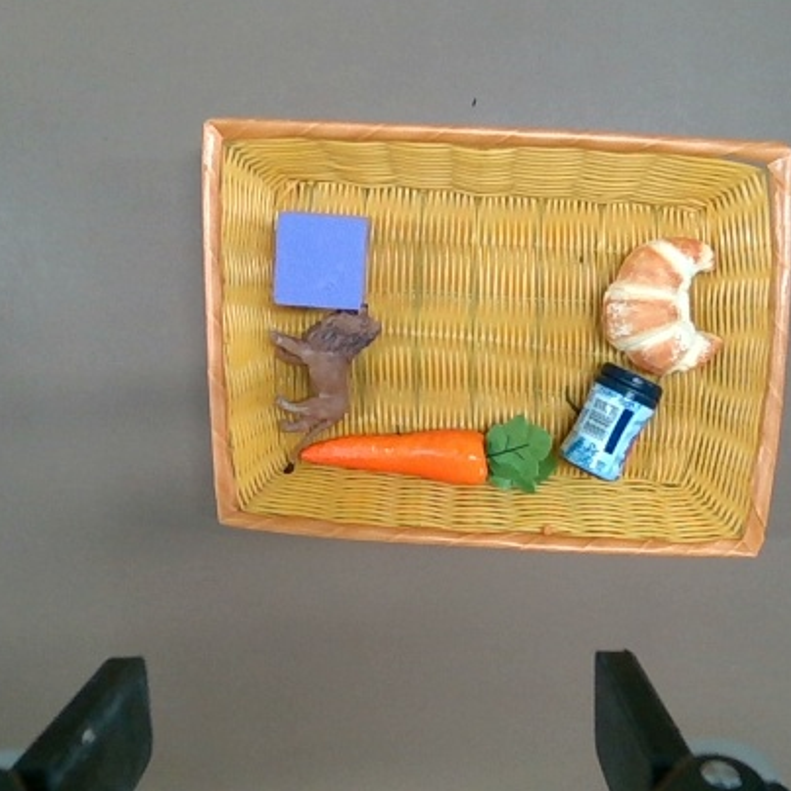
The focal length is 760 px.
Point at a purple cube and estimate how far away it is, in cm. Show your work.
Pixel: (324, 249)
Edge pixels: (274, 258), (366, 263)
Size in the image = √((366 - 274)² + (263 - 258)²) = 92 px
Actual size ≈ 6.1 cm
Depth = focal length × actual size / size in the image = 760 × 6.1 / 92 = 50.4 cm
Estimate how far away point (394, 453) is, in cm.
56.6
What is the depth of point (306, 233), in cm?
50.2
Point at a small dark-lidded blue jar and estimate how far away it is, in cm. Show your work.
Pixel: (623, 400)
Edge pixels: (586, 470), (635, 375)
Size in the image = √((635 - 586)² + (470 - 375)²) = 107 px
Actual size ≈ 7.6 cm
Depth = focal length × actual size / size in the image = 760 × 7.6 / 107 = 54.0 cm
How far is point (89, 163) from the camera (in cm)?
56.7
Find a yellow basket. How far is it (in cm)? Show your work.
Pixel: (506, 230)
Edge pixels: (208, 327), (785, 350)
Size in the image = √((785 - 208)² + (350 - 327)²) = 577 px
Actual size ≈ 39.3 cm
Depth = focal length × actual size / size in the image = 760 × 39.3 / 577 = 51.8 cm
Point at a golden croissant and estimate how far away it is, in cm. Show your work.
Pixel: (649, 325)
Edge pixels: (655, 241), (664, 372)
Size in the image = √((664 - 655)² + (372 - 241)²) = 131 px
Actual size ≈ 9.2 cm
Depth = focal length × actual size / size in the image = 760 × 9.2 / 131 = 53.4 cm
